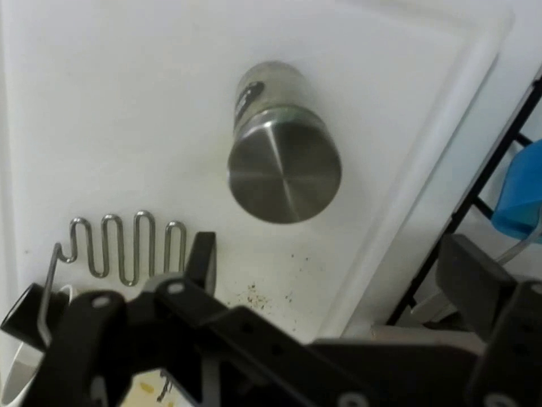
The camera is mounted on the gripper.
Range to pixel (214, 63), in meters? The camera is 0.233 m from pixel (214, 63).
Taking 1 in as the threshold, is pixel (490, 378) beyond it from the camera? Yes.
